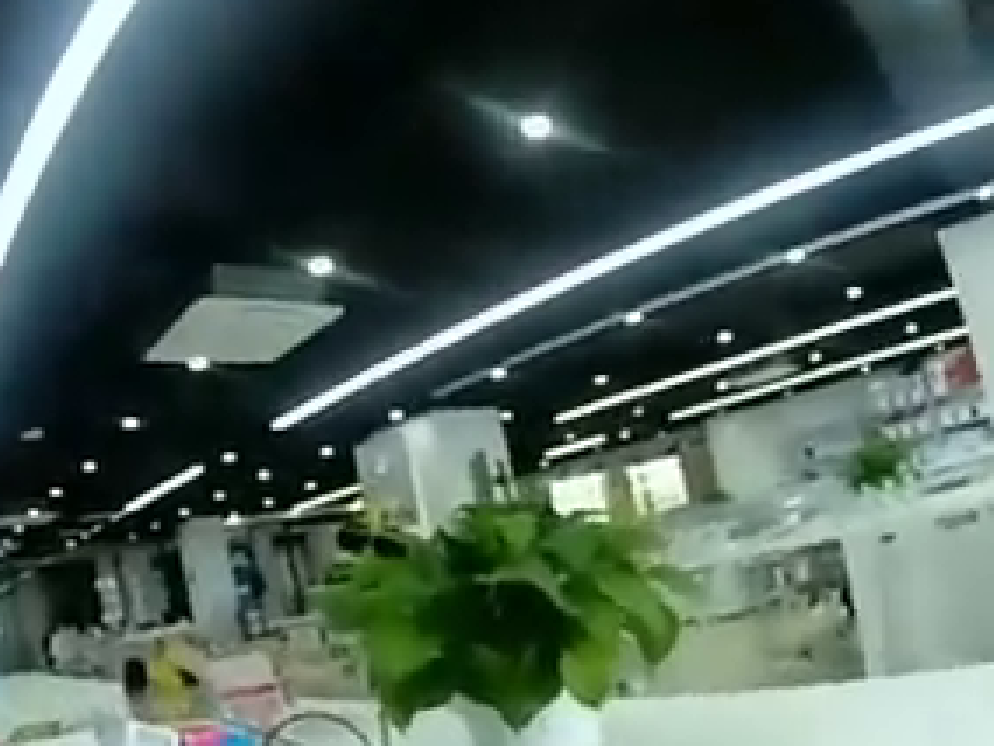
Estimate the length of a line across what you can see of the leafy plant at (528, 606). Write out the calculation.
Actual size: about 29.9 cm
Opposite edges: (366, 653), (665, 568)
Apparent size = sqrt((665 - 366)^2 + (653 - 568)^2) = 311 px
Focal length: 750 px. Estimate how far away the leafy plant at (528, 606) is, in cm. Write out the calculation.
Distance from the camera = focal length * actual size / apparent size = 750 * 29.9 / 311 = 72.1 cm
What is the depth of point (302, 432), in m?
5.28
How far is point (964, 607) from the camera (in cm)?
85.5
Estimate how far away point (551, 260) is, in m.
4.26
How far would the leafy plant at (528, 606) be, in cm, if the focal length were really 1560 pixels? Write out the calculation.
Distance from the camera = focal length * actual size / apparent size = 1560 * 29.9 / 311 = 150.0 cm
